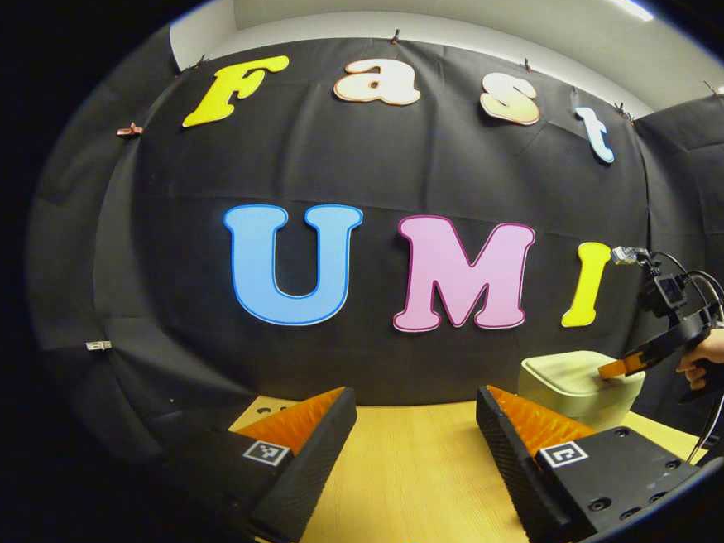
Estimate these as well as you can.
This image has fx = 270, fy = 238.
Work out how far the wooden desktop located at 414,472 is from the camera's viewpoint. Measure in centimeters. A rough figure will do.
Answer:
Roughly 40cm
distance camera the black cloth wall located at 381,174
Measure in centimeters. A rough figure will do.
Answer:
Roughly 60cm
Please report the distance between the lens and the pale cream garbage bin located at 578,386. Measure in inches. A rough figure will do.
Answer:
Roughly 10in
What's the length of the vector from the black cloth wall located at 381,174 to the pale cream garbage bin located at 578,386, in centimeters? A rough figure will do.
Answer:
Roughly 64cm
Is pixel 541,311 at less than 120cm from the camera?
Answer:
Yes
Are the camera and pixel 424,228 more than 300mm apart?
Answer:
Yes
